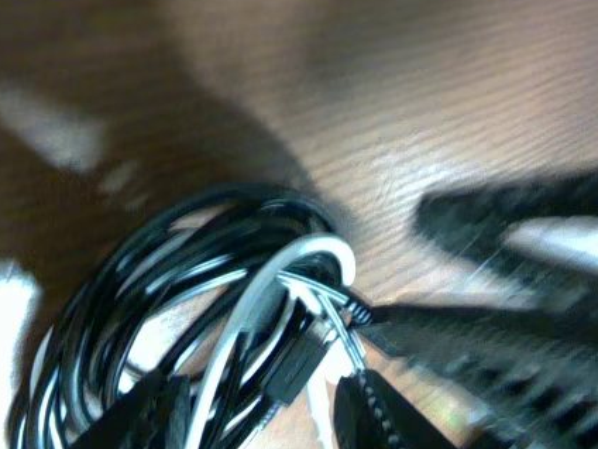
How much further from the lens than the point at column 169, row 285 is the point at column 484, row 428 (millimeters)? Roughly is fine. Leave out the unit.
273
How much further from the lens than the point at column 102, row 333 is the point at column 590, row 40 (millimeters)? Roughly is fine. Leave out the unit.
125
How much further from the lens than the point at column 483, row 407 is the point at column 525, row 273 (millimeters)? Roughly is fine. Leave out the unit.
26
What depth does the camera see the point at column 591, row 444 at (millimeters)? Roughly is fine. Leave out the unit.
92
